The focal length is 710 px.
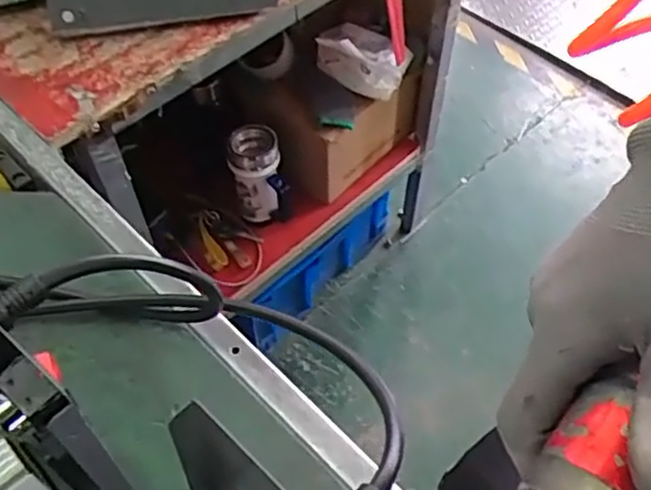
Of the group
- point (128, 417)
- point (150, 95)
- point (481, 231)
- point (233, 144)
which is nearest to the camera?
point (128, 417)

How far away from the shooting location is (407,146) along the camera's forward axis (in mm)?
1266

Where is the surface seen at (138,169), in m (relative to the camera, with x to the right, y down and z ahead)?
(-0.286, -0.116, 1.082)

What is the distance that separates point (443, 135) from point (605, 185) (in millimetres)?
401

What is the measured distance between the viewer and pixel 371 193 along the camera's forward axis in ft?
4.006

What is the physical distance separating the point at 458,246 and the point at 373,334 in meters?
0.281

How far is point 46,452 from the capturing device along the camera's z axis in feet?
1.166

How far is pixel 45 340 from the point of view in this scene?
0.504 meters

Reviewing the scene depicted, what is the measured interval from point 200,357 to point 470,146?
1.215 meters

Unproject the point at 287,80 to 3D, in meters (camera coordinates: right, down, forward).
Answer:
(-0.063, -0.273, 1.171)

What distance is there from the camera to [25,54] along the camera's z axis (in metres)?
0.716

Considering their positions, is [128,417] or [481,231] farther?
[481,231]

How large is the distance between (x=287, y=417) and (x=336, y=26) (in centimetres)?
78.2

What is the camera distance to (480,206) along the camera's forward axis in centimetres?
155.1

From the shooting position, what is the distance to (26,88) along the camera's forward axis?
67.8 cm

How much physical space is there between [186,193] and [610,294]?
97.1 cm

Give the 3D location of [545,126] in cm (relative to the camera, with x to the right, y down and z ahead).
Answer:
(51.8, -27.8, 166.3)

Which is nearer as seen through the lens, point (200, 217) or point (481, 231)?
point (200, 217)

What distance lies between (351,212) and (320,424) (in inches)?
29.89

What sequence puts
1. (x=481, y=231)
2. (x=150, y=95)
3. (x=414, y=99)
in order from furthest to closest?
(x=481, y=231)
(x=414, y=99)
(x=150, y=95)

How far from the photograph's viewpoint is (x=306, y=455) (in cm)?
45.7

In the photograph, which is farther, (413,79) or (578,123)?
(578,123)

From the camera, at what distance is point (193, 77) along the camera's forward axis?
725mm
